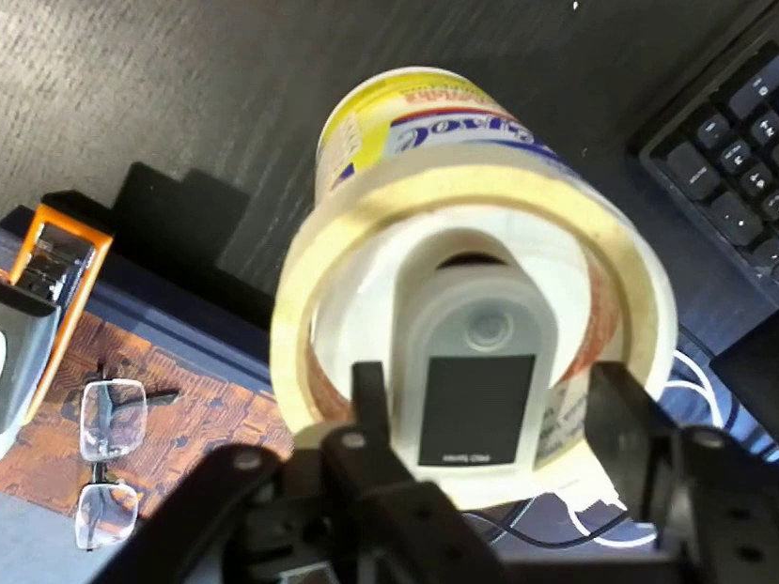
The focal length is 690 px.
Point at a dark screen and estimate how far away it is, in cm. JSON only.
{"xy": [475, 408], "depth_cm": 17.1}
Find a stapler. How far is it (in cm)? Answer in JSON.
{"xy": [8, 348], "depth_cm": 27.2}
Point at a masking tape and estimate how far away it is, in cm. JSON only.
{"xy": [297, 318], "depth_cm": 16.7}
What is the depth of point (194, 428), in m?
0.396
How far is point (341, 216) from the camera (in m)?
0.159
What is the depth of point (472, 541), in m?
0.091
